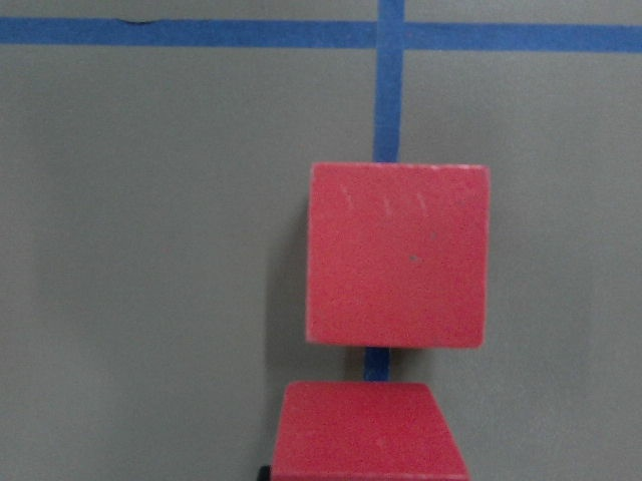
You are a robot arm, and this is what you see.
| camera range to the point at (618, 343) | 0.18 m |
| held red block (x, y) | (370, 432) |
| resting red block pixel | (399, 257) |
